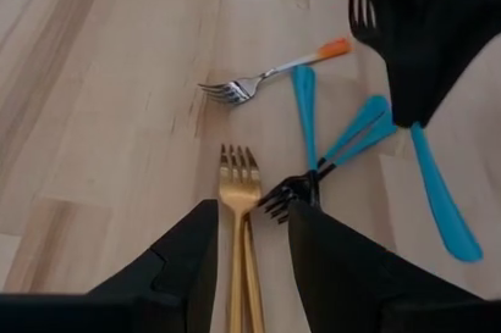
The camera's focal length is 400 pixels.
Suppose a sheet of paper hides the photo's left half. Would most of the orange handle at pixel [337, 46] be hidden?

no

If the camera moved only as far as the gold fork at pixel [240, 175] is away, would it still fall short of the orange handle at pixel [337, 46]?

yes

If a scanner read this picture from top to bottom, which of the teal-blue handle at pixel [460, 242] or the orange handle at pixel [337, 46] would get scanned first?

the orange handle

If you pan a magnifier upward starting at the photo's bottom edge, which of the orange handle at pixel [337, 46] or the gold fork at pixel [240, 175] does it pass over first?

the gold fork

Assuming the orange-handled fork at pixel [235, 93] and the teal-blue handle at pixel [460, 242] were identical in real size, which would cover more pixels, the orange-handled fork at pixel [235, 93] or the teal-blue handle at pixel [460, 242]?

the teal-blue handle

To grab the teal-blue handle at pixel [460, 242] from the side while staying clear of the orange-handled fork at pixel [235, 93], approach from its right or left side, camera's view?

right

